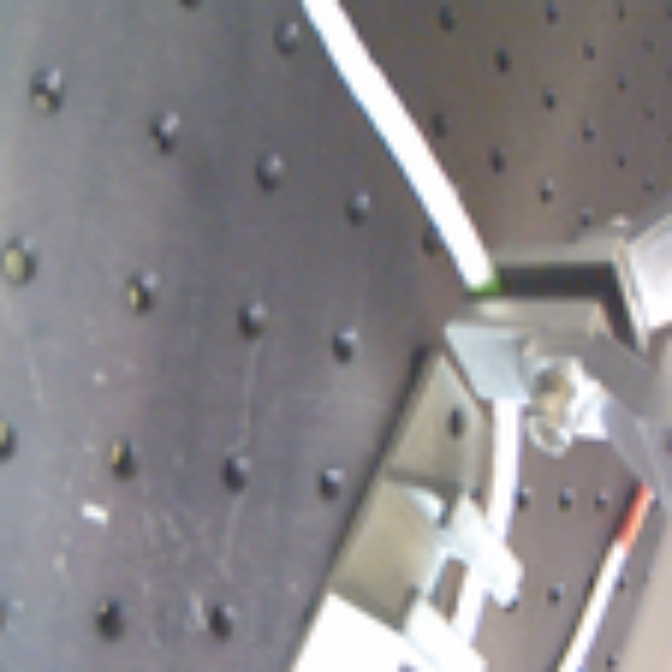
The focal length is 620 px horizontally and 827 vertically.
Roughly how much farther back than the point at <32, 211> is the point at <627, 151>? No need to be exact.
around 0.12 m
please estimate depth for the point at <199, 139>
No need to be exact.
around 0.12 m
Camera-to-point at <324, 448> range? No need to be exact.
around 0.14 m
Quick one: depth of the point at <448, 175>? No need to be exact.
around 0.17 m
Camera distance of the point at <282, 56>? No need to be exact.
around 0.14 m
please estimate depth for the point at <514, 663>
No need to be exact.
around 0.18 m
